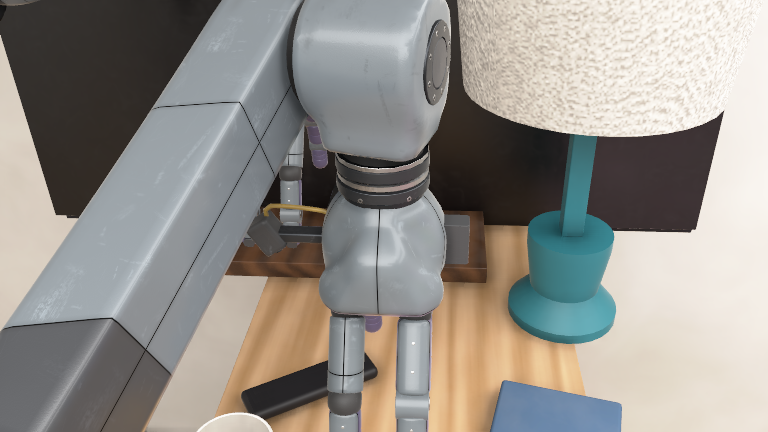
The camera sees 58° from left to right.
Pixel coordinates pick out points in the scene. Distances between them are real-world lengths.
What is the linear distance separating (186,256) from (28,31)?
1021 millimetres

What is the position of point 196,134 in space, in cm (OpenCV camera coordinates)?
(-9.4, -4.1, 35.2)

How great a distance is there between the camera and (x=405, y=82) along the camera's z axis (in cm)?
36.9

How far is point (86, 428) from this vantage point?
0.291 meters

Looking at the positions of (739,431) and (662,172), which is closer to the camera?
(662,172)

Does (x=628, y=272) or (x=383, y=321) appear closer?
(x=383, y=321)

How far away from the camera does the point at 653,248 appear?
178.9cm

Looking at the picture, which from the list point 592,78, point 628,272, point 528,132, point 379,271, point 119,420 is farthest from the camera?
point 628,272

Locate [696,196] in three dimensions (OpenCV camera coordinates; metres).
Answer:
(0.545, -0.034, 1.219)

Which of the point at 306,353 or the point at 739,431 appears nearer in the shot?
the point at 306,353

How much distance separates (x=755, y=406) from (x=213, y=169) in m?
2.128

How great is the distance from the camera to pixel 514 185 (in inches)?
48.73

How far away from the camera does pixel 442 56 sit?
1.312 feet

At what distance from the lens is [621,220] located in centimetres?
125.6

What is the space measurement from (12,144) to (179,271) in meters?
1.701

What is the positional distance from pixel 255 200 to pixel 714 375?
194.3 cm

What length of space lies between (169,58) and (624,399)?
160.6 cm

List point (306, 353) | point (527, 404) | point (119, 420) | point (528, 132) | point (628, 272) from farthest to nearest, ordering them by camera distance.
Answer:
point (628, 272) > point (528, 132) > point (306, 353) > point (527, 404) > point (119, 420)

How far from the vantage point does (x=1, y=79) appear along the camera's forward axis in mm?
1700

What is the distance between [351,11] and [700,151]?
0.971 m

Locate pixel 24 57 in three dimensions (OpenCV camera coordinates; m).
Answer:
(-0.612, -0.270, 1.191)

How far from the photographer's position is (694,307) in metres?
1.872

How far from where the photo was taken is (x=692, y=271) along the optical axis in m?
1.815
